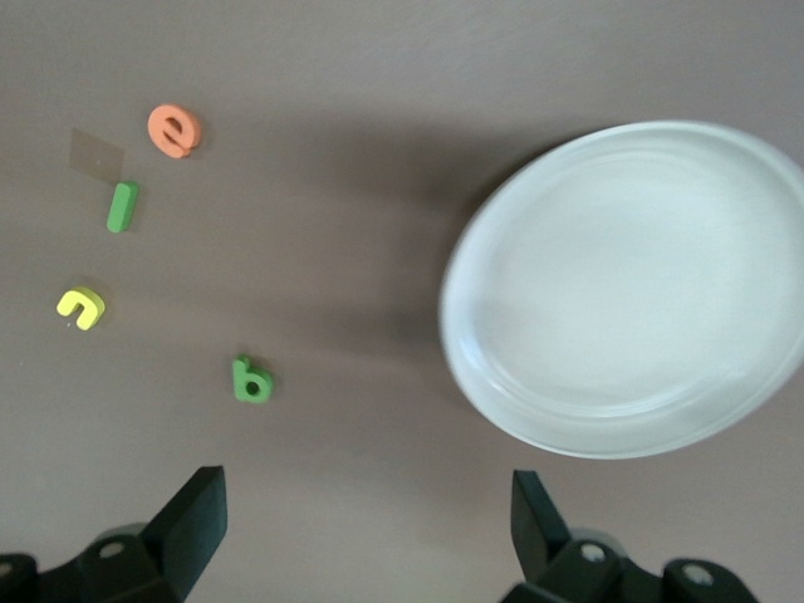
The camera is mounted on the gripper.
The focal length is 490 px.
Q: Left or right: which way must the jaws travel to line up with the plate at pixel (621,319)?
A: right
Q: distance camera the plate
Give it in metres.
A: 0.285 m
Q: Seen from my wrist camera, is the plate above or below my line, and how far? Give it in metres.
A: 0.036 m up
